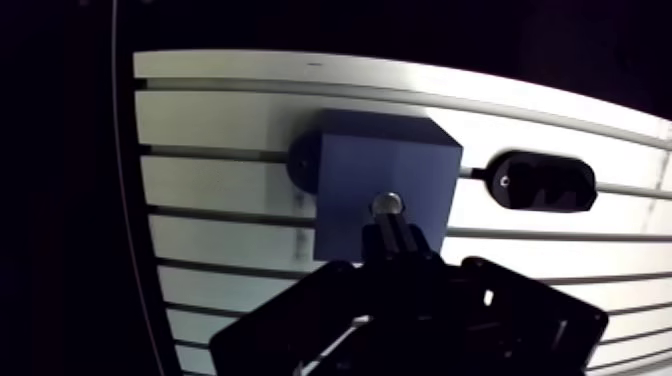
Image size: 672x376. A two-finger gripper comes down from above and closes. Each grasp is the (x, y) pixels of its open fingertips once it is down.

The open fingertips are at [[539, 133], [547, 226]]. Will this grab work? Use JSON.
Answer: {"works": true}

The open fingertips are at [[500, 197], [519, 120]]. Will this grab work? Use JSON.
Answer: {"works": false, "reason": "slips"}

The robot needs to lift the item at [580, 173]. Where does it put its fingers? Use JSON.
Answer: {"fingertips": [[537, 139], [551, 219]]}

